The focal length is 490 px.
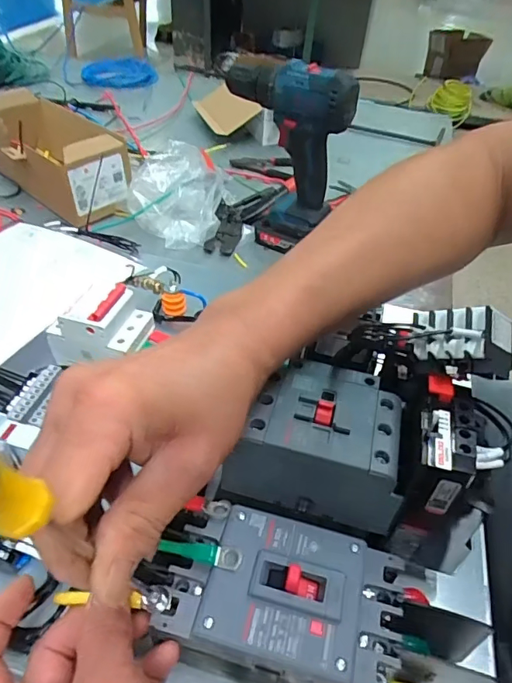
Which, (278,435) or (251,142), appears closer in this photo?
(278,435)

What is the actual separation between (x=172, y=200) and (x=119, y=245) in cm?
10.0

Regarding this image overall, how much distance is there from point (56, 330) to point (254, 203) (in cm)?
38.2

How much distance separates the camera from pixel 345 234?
0.303 meters

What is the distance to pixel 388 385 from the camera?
34.0 centimetres

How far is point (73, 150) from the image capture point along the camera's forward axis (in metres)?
0.609

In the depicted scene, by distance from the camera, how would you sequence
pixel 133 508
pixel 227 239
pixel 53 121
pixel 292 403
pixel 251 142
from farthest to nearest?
pixel 251 142 > pixel 53 121 > pixel 227 239 > pixel 292 403 > pixel 133 508

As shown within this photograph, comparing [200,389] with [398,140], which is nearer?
[200,389]

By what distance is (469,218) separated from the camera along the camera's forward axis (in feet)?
1.072

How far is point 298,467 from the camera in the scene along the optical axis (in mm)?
286

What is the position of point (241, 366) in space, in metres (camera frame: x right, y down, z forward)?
(-0.007, 0.013, 0.244)

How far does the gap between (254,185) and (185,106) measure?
14.09 inches

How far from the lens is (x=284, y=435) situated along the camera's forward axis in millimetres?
283

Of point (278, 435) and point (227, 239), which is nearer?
point (278, 435)

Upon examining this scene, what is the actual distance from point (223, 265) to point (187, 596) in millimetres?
426

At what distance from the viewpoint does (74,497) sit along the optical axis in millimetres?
188

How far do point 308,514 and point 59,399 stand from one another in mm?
180

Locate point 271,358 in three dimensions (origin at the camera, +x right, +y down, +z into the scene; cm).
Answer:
(0.8, 0.9, 25.8)

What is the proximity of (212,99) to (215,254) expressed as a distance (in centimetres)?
48.2

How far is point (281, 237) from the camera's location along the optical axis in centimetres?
63.2

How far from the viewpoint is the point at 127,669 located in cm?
21.9

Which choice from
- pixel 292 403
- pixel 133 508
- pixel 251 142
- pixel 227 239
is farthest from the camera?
pixel 251 142

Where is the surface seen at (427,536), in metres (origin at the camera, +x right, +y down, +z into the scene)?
(0.106, 0.121, 0.303)
